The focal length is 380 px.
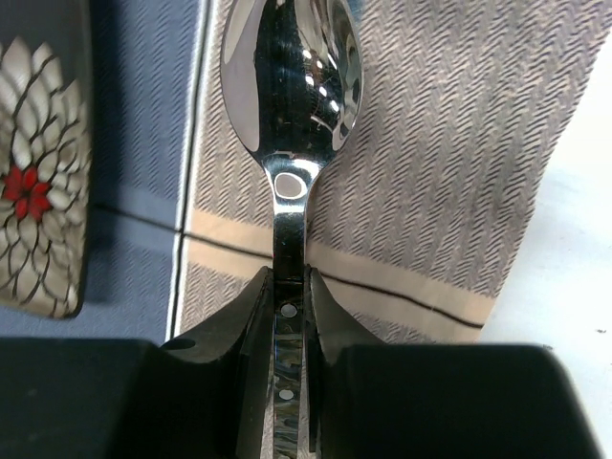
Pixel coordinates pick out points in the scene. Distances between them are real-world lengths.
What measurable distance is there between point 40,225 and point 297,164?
0.151 metres

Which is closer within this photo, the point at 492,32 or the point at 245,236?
the point at 492,32

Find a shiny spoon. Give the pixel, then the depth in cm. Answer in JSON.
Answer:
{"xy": [292, 77], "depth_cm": 11.1}

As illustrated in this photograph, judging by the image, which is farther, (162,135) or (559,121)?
(162,135)

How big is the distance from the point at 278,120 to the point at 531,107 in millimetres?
95

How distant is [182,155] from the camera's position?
0.171 m

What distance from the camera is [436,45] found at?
13.8 centimetres

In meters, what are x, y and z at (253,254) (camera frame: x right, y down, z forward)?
(-0.025, 0.009, 0.179)

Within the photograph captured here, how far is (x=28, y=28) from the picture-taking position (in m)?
0.159

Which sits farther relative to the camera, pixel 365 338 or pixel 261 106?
pixel 261 106

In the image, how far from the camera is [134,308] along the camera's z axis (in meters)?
0.203

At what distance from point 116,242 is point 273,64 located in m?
0.133

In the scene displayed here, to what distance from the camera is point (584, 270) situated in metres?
0.153

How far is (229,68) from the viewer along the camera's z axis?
0.368 ft

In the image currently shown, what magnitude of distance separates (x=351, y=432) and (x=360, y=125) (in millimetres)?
135

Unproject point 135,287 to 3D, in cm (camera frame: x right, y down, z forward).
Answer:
(-9.1, 2.8, 19.9)

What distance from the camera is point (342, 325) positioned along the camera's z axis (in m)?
0.088

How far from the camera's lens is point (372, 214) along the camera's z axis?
16.1 cm
